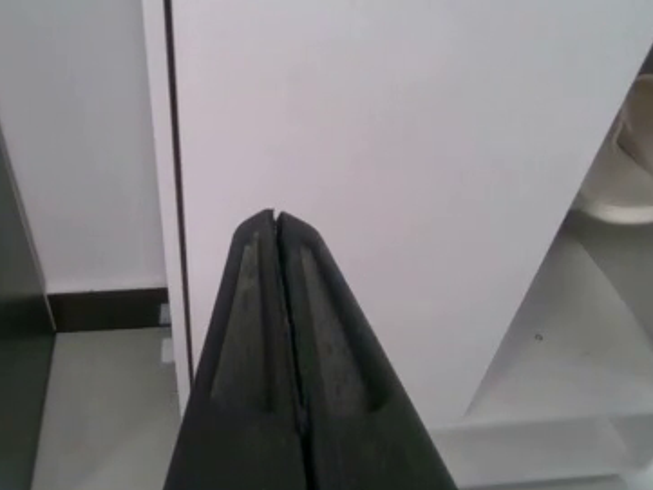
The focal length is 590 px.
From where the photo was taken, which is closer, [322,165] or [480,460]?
[322,165]

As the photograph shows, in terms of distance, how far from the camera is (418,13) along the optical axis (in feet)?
0.972

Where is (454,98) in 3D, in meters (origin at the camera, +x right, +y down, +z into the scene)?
(0.066, -0.078, 0.335)

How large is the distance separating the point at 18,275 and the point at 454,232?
18.91 inches

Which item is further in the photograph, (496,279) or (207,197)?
(496,279)

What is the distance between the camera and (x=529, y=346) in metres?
0.685

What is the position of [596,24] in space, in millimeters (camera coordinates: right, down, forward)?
(131, -110, 326)

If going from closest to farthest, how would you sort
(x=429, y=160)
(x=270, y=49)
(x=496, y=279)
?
(x=270, y=49) < (x=429, y=160) < (x=496, y=279)

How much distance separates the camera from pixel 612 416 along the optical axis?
2.117 ft

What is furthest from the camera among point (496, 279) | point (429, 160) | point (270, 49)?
point (496, 279)

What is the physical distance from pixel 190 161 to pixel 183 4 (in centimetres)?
8.5

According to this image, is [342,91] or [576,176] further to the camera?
[576,176]

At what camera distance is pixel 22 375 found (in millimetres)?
616

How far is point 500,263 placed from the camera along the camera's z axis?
1.441 feet

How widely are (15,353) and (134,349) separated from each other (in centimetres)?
20.0

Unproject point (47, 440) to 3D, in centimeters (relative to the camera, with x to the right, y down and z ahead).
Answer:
(-33.7, 23.7, 67.4)

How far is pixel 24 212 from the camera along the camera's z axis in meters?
0.655

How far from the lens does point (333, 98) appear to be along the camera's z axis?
0.315 metres

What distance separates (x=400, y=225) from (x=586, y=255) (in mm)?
488

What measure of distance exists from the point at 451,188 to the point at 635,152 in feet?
0.856

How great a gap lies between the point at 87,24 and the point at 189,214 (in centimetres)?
30.9

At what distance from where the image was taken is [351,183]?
358mm

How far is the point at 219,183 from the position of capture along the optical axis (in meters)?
0.333
